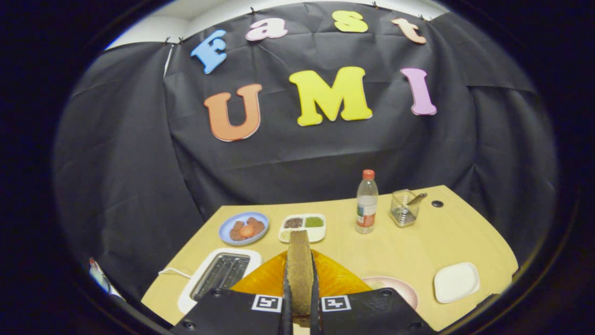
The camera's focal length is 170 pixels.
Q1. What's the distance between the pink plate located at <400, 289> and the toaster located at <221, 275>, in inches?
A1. around 14.5 inches

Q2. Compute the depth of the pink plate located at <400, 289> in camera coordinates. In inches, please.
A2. around 8.6 inches

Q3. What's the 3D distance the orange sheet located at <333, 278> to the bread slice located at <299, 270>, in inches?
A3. around 0.9 inches

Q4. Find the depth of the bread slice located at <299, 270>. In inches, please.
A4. around 3.6 inches

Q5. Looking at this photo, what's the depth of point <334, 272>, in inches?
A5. around 3.6 inches

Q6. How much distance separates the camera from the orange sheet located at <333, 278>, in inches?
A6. around 3.3 inches

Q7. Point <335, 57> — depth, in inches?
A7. around 25.7 inches

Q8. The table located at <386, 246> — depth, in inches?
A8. around 15.4 inches

